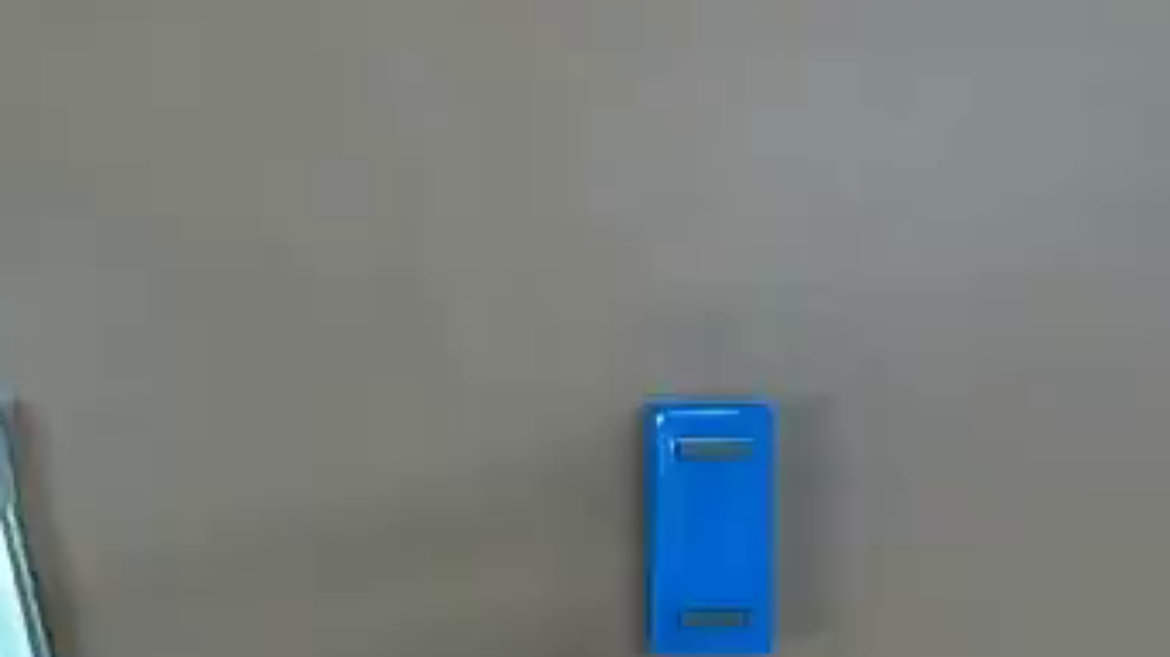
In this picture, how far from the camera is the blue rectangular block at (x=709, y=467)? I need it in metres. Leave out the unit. 0.55
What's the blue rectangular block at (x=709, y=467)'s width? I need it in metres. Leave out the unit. 0.05
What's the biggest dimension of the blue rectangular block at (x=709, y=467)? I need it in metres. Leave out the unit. 0.11
